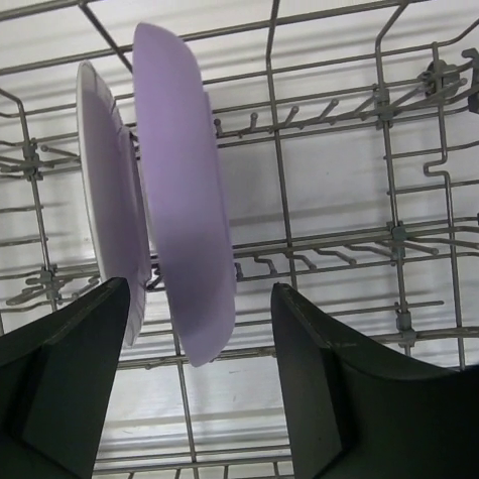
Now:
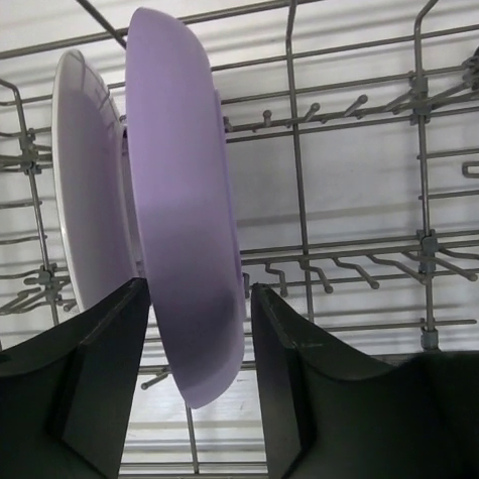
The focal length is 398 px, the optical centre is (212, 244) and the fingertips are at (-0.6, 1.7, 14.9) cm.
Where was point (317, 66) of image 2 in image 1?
[293, 81]
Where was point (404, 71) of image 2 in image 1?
[369, 83]
